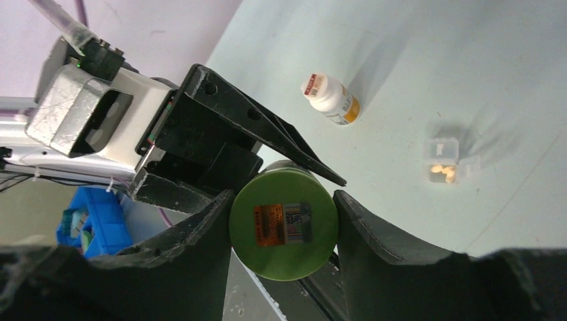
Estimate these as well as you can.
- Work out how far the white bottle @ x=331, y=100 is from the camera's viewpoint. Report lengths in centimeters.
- 38.6 centimeters
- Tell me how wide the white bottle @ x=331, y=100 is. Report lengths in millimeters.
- 48 millimeters
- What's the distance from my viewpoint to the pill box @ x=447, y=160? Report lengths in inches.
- 13.9 inches
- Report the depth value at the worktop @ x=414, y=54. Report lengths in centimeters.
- 41.7 centimeters
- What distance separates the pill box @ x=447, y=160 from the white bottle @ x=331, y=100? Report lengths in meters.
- 0.163 meters
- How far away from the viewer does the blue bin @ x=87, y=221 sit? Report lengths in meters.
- 0.787 meters
